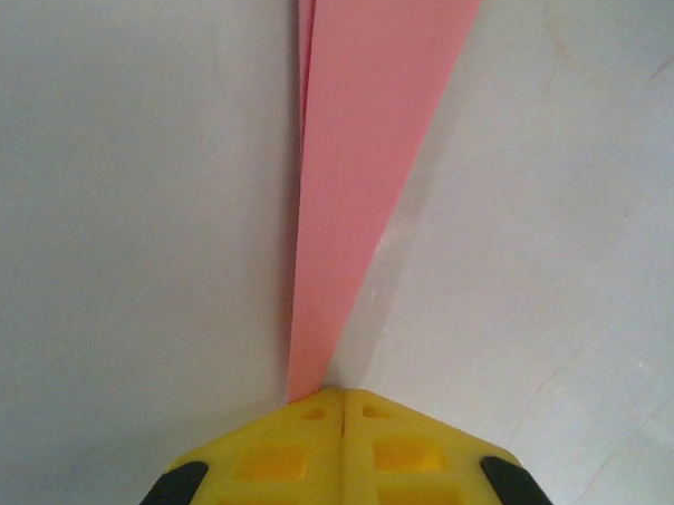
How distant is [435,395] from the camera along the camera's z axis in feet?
0.35

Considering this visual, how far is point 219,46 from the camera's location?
0.210 ft

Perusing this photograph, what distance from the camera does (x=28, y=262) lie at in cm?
6.1

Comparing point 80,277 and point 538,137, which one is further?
point 538,137

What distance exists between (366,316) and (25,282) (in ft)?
0.19

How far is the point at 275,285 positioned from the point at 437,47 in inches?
2.10

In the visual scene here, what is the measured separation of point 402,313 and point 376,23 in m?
0.06

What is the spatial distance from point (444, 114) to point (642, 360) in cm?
12.9

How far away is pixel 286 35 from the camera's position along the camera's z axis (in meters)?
0.07

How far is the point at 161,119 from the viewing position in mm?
63

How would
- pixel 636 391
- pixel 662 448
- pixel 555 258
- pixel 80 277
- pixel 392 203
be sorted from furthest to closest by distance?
pixel 662 448
pixel 636 391
pixel 555 258
pixel 392 203
pixel 80 277

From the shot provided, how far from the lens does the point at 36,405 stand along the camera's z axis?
0.218ft

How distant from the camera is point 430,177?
8.8cm

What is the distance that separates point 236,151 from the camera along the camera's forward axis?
0.07m

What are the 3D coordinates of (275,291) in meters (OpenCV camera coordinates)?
(-0.011, 0.007, 0.080)

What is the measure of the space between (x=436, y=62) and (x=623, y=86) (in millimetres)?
59

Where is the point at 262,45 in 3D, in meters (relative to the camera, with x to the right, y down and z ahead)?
(-0.011, -0.032, 0.067)

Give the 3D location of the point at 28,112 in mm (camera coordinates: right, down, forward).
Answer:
(-40, -18, 56)

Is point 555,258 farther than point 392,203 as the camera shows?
Yes

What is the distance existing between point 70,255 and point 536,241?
10.0 cm

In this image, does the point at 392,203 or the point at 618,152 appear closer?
the point at 392,203

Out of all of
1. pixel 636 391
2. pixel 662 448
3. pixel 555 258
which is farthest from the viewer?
pixel 662 448

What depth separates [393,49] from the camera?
0.252 ft
